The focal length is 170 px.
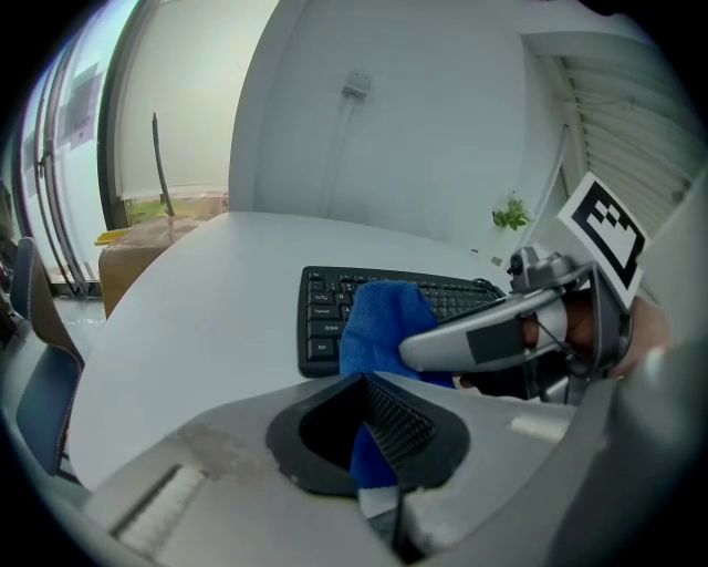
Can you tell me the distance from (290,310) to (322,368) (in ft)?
0.252

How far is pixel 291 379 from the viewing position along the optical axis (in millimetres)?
110

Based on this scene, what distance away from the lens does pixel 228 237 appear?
0.268m

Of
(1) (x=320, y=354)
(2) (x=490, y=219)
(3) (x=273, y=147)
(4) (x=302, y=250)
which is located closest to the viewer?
(1) (x=320, y=354)

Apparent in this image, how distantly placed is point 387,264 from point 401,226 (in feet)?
1.786

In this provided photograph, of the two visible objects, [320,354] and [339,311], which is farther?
[339,311]

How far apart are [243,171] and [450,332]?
2.271ft

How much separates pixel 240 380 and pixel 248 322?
57mm

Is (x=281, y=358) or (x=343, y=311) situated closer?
(x=281, y=358)

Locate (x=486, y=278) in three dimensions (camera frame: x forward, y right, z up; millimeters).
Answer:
(456, 405, 28)

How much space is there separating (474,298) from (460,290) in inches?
1.06

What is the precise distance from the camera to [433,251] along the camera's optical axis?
1.720 ft

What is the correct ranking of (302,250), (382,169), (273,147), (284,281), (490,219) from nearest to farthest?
(284,281)
(302,250)
(273,147)
(382,169)
(490,219)

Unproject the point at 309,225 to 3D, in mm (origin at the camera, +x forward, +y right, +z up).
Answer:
(432, -137, 170)

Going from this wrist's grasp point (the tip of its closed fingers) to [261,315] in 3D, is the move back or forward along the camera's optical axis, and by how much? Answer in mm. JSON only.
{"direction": "forward", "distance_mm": 40}

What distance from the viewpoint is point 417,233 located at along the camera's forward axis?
0.845 meters

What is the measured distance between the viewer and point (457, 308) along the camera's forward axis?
0.218 meters

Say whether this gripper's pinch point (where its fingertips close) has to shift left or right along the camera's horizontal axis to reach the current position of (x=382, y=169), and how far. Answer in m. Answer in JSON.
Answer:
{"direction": "right", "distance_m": 0.086}

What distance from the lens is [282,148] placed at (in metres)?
0.440

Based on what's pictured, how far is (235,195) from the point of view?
45.7 centimetres

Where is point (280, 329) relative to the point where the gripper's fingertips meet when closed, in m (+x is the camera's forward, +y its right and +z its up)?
(0.034, -0.081, 0.014)

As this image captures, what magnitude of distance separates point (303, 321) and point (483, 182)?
3.913ft

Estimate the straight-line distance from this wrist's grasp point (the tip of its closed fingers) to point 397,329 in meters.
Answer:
0.031

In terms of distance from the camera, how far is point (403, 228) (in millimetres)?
803

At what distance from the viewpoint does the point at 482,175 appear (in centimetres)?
72.2

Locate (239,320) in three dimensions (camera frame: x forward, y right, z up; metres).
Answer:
(0.137, -0.114, -0.032)

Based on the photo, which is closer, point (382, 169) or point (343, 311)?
point (343, 311)
